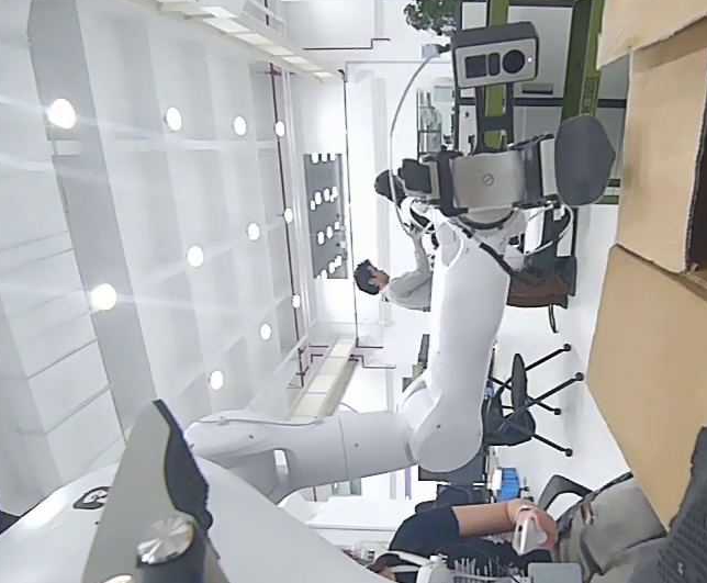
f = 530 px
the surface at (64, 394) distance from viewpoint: 16.1 feet
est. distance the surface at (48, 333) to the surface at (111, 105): 7.0 feet
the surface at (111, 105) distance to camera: 17.8 feet
